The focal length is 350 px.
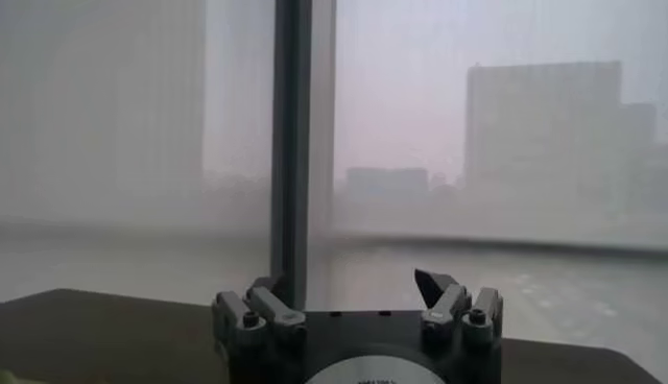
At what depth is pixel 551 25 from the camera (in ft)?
2.544

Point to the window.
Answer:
[314, 136]

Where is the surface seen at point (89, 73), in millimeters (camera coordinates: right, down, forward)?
(-727, -365, 998)

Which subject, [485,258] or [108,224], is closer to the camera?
[485,258]

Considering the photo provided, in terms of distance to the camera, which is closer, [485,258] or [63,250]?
[485,258]

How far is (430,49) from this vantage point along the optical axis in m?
0.834

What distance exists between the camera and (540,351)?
553 millimetres

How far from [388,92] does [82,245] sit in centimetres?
100.4

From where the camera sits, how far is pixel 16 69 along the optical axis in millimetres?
1043

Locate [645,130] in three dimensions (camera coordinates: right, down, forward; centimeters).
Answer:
(67.6, -14.7, 74.5)

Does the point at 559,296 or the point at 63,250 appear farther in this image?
the point at 63,250

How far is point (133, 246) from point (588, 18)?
130.3cm

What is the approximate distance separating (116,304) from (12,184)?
68.9 cm

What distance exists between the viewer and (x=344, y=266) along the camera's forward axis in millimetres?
890

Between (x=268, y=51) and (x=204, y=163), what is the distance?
1.142 feet

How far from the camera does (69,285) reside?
3.412 ft

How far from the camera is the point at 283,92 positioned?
892 mm

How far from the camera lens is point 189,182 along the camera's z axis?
0.962 metres
